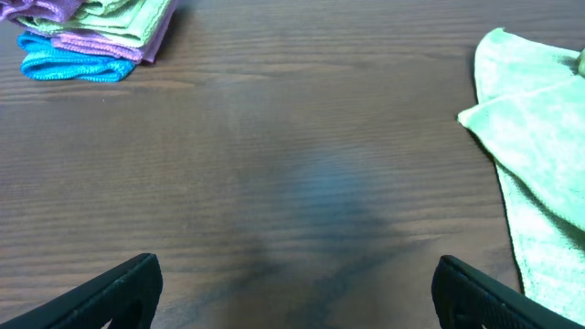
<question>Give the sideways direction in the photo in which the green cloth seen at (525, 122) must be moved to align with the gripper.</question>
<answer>Left</answer>
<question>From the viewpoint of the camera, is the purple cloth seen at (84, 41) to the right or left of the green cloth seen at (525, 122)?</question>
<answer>Left</answer>
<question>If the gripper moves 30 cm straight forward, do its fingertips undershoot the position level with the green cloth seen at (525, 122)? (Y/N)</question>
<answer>N</answer>
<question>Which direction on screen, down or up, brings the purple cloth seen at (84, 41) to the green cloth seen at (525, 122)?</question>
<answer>Down</answer>
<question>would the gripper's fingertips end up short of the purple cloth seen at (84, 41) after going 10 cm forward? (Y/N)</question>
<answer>Y</answer>
